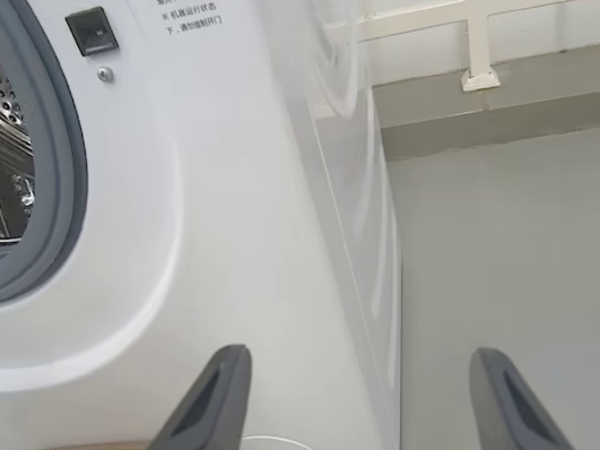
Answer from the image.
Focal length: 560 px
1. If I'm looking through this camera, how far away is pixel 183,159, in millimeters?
About 324 mm.
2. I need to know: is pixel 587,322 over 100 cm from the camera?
No
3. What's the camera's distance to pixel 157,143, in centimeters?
It's roughly 34.1 cm from the lens.
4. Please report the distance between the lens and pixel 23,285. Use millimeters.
422 mm, roughly.
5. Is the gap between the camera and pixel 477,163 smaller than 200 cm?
Yes
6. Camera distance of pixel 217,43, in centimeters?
28.5 cm from the camera.
